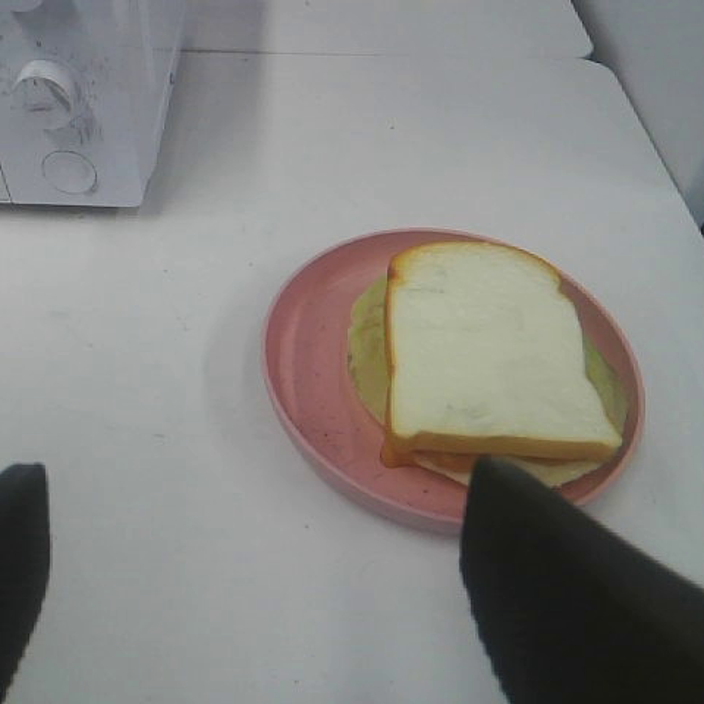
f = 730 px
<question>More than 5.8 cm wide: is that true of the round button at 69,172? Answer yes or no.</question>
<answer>no</answer>
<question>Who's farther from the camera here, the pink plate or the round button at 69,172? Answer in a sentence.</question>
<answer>That's the round button.</answer>
